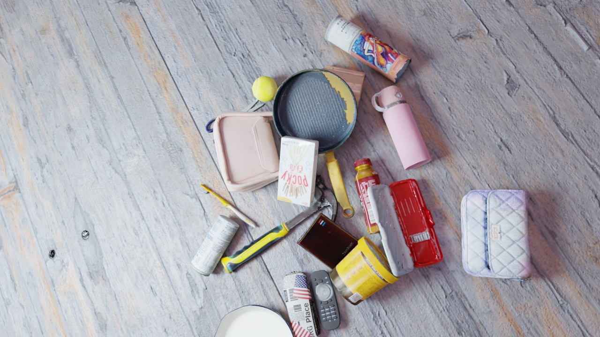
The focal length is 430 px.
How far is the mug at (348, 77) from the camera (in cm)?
105.7
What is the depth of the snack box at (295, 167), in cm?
100.2
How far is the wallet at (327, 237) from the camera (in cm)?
100.6
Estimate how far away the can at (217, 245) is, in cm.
106.1
